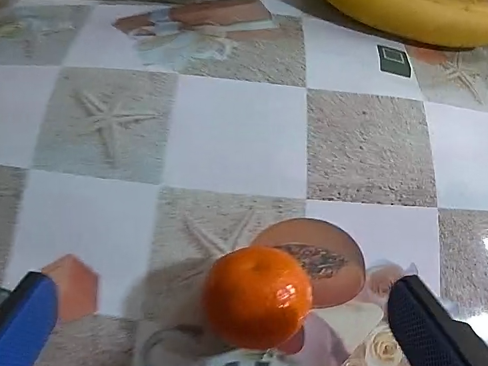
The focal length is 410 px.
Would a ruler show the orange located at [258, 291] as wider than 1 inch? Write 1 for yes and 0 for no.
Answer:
1
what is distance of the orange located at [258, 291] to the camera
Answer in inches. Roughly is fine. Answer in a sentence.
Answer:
The distance from the camera to the orange located at [258, 291] comes out to 5 inches.
